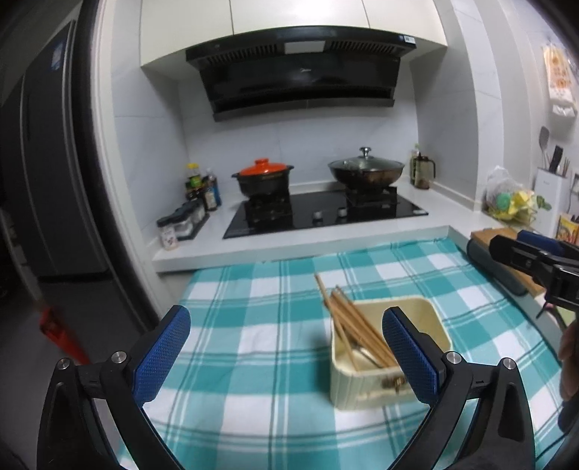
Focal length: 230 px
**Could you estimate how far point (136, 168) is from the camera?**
about 0.618 m

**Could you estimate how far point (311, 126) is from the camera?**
about 1.052 m

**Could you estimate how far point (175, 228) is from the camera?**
about 0.756 m

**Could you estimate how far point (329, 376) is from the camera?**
about 0.332 m

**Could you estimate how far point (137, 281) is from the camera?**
about 0.628 m

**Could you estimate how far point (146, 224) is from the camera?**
about 0.669 m

